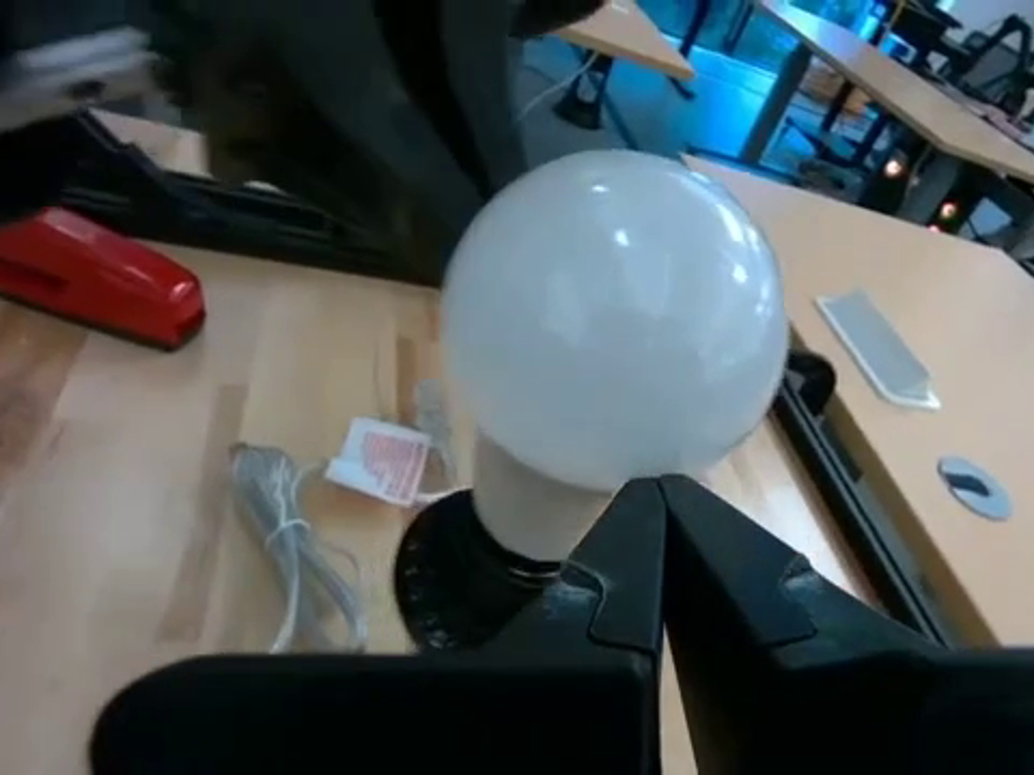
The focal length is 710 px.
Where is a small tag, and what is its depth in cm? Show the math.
Location: (380, 463)
Edges: (343, 446), (421, 472)
Span in the image = √((421 - 343)² + (472 - 446)²) = 82 px
True span ≈ 4.9 cm
Depth = focal length · true span / span in the image = 710 · 4.9 / 82 = 42.4 cm
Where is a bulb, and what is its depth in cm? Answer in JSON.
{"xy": [619, 326], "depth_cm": 10.5}
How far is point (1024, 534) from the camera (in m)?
0.634
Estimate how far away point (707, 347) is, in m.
0.110
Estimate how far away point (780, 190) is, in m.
1.127
